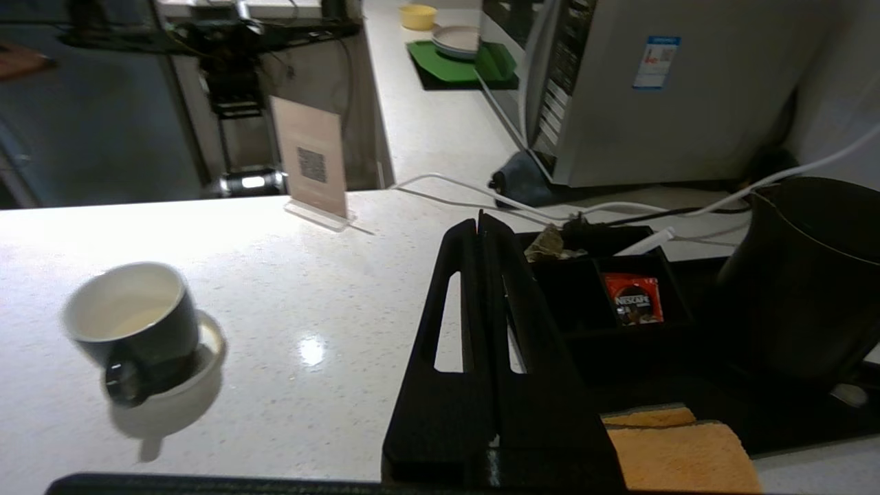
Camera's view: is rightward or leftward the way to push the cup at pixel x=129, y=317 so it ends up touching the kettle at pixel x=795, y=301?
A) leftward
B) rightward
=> B) rightward
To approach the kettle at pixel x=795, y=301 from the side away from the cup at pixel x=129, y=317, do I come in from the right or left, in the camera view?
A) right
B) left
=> A) right
